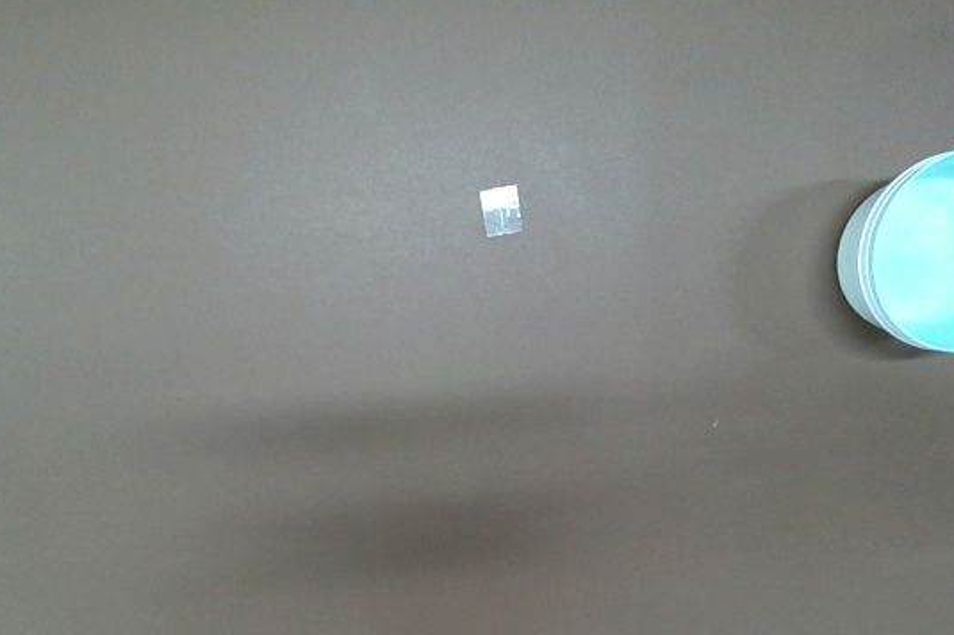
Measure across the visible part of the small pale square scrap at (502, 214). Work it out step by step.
True size ≈ 3.0 cm
Endpoints: (498, 188), (505, 234)
Apparent size = √((505 - 498)² + (234 - 188)²) = 47 px
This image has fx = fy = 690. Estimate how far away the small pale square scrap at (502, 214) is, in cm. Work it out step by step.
Distance = focal length × true size / apparent size = 690 × 3.0 / 47 = 44.0 cm
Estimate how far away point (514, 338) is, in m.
0.47
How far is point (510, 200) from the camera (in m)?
0.45
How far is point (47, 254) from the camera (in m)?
0.46
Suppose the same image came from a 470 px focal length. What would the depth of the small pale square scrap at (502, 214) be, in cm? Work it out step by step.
Distance = focal length × true size / apparent size = 470 × 3.0 / 47 = 30.0 cm
